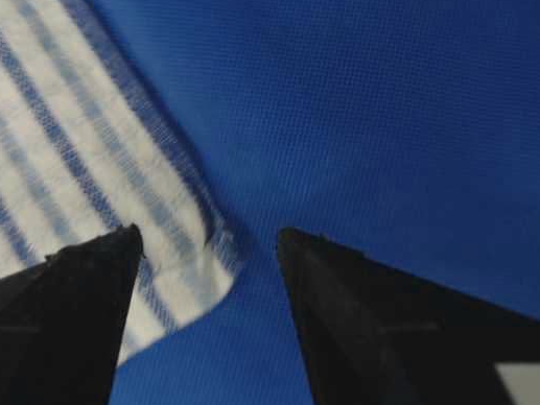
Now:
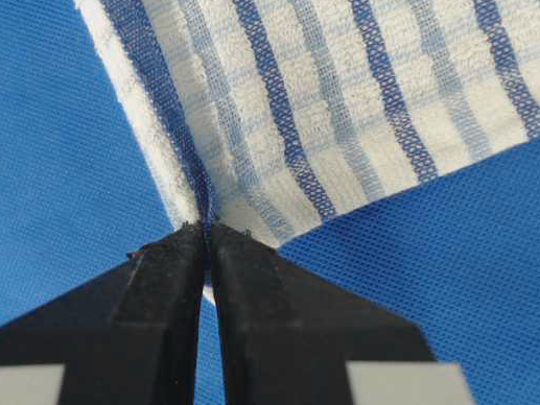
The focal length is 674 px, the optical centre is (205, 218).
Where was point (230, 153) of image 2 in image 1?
out of view
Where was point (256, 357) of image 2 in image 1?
on the gripper
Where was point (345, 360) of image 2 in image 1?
on the gripper
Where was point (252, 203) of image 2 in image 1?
out of view
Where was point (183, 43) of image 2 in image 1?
out of view
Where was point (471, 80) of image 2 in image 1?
out of view
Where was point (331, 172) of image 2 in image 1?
out of view
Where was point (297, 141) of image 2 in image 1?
out of view
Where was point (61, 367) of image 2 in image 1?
on the gripper
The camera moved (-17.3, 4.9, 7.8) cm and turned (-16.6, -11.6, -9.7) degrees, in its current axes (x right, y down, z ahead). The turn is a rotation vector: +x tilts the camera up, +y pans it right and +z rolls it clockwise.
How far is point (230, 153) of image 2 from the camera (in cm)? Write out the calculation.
In image 1: out of view, so can't triangulate
Depth by eye ≈ 17.0 cm
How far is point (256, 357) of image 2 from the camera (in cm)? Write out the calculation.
In image 1: it moves with the camera, so can't triangulate
Depth by eye ≈ 8.1 cm
